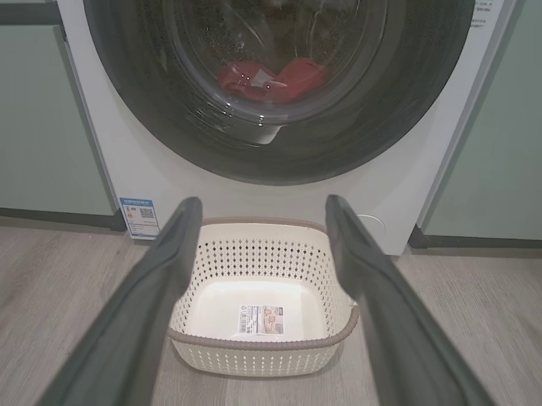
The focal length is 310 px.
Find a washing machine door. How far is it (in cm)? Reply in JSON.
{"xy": [414, 113], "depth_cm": 46.4}
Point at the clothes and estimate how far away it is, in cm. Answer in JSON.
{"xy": [273, 79], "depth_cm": 58.7}
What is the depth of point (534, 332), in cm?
61.1
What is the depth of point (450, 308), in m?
0.65
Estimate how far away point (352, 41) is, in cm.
48.6
